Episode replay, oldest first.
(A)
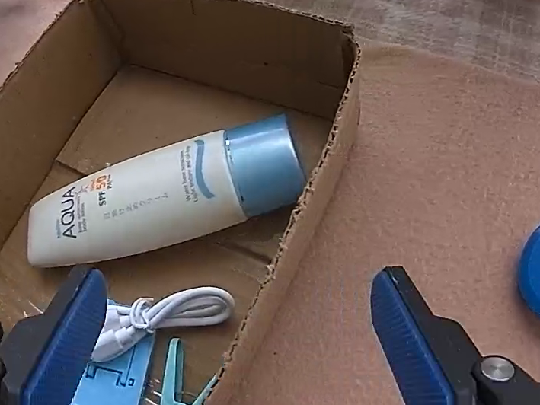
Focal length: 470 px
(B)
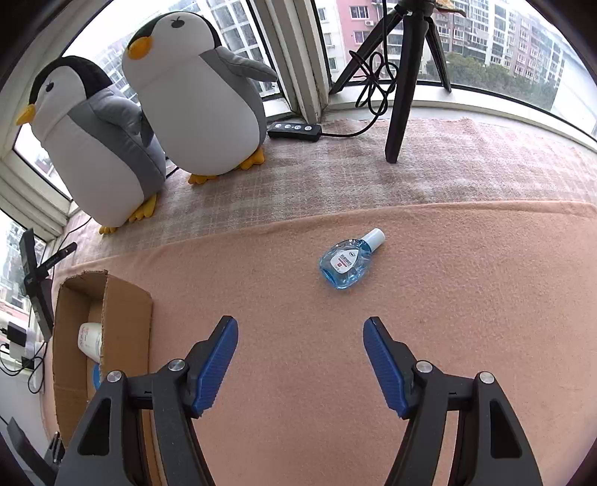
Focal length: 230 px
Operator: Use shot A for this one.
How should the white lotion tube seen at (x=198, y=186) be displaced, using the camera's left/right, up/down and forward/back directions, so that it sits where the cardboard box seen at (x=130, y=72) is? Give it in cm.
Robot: left 5.1 cm, up 6.4 cm, forward 9.1 cm
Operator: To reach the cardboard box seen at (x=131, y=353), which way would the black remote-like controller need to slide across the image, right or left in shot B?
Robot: left
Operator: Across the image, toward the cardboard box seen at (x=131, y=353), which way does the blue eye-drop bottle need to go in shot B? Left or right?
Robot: left
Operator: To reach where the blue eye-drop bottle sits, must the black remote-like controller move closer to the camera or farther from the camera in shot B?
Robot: closer
